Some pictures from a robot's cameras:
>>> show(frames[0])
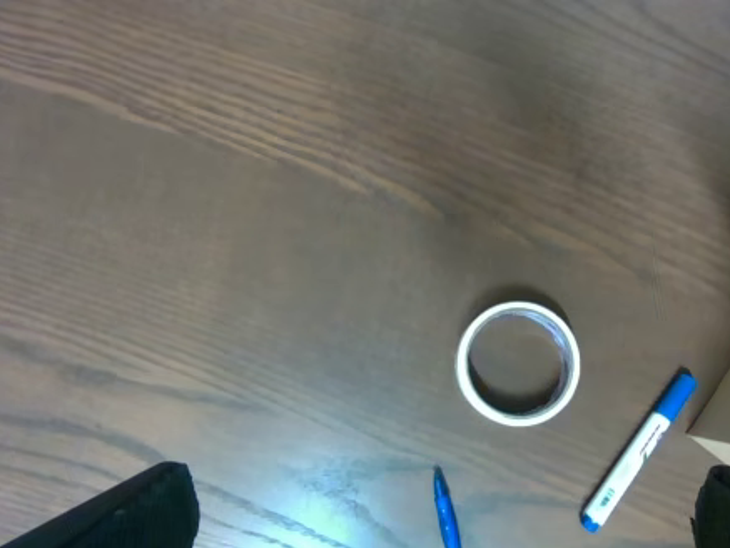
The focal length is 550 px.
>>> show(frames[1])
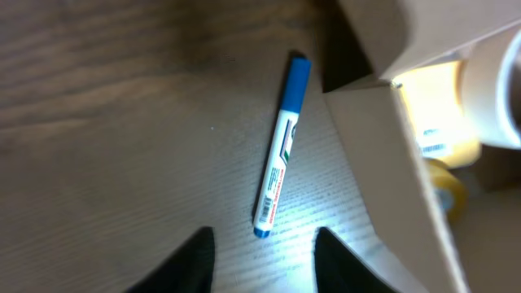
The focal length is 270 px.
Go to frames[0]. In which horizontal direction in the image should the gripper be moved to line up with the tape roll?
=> right
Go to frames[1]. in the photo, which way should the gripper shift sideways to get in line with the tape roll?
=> right
